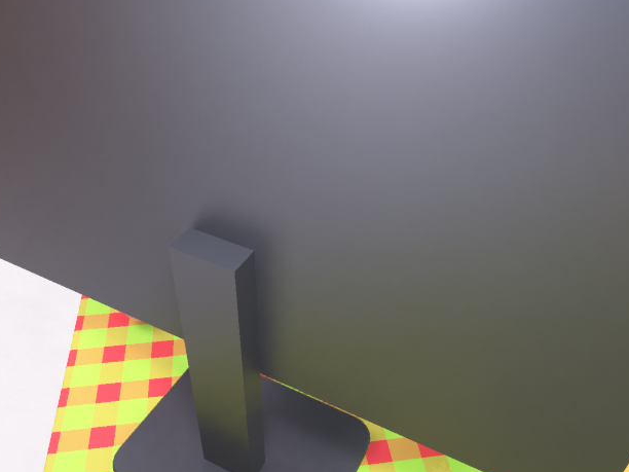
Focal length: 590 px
Please tell me whether the point at (269, 404) or the point at (427, 39) is farther from the camera. the point at (269, 404)
Ranking the point at (250, 116) and the point at (454, 19) by distance from the camera, which comes out farther? the point at (250, 116)
Please tell me the depth of the point at (360, 464) as seen from the camera. Report lengths in centimetres. about 58.8 centimetres
What's the depth to the point at (338, 441), in centimetres? about 60.0 centimetres
Find the depth of the point at (140, 379). Report lengths in centimetres. about 66.7 centimetres
